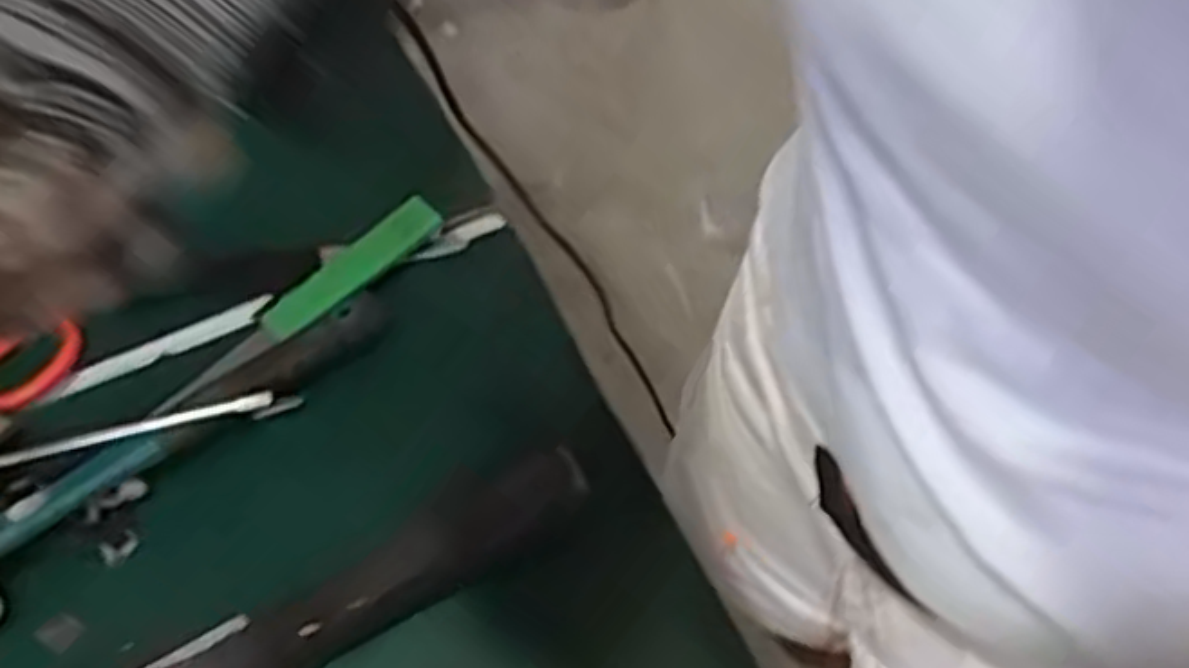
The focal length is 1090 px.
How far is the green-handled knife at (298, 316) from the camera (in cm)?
61.6
